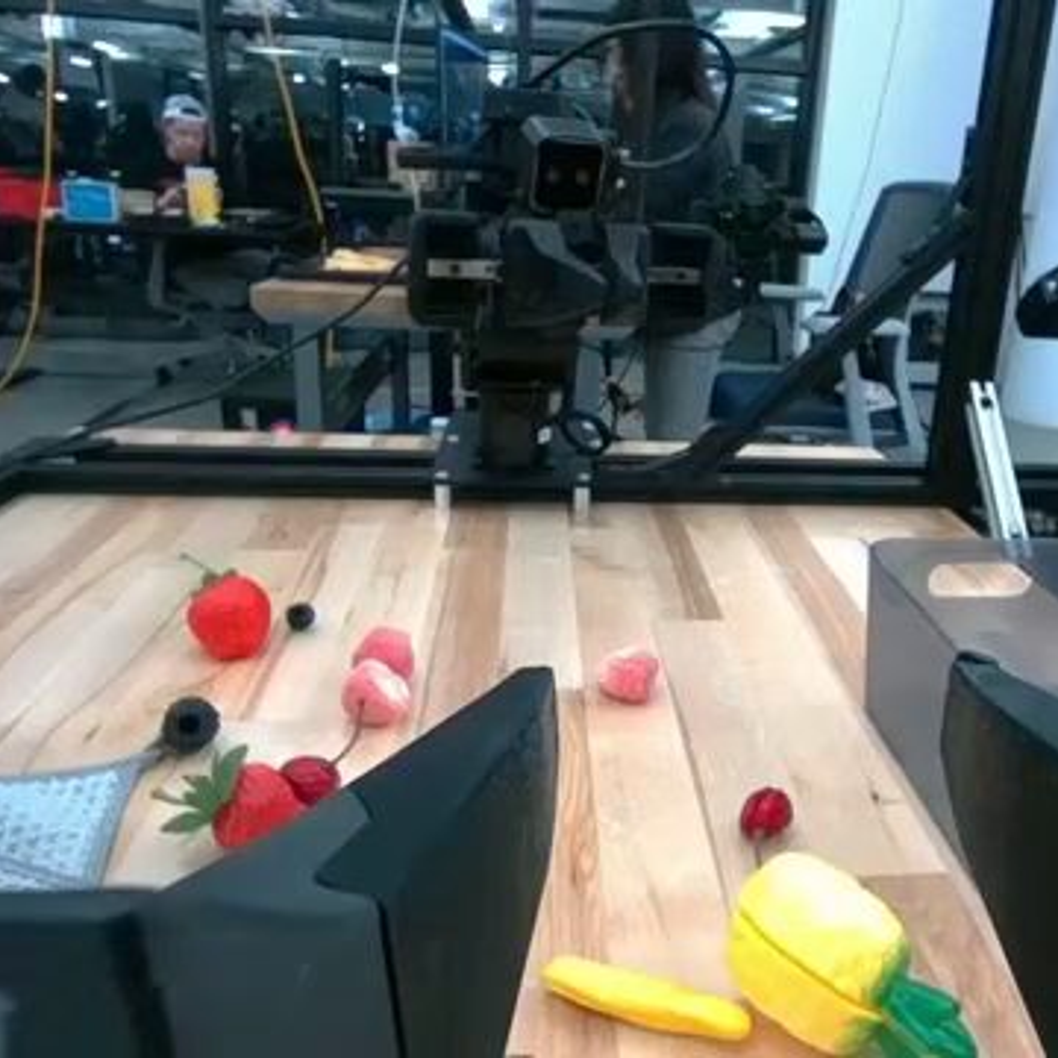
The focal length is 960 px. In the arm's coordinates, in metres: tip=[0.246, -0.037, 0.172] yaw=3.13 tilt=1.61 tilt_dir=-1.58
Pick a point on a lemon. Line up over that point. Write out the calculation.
Lemon: pixel (821, 944)
Where the gripper would land: below the image
Offset right in the image ~ 0.049 m
Offset up in the image ~ 0.129 m
Image right, in the arm's axes = (cos(yaw), sin(yaw)) = (cos(3.13), sin(3.13)) = (-1.000, 0.012)
Image up, in the arm's axes = (-sin(yaw), cos(yaw)) = (-0.012, -1.000)
Move = offset right * image right + offset up * image up = 0.049 * (-1.000, 0.012) + 0.129 * (-0.012, -1.000) = (-0.051, -0.128) m
Target = tip + move = (0.246, -0.037) + (-0.051, -0.128) = (0.195, -0.165) m
Distance to move = sqrt((-0.051)**2 + (-0.128)**2) = 0.138 m
Lined up already (within 0.02 m)? 0.138 >= 0.02, so no
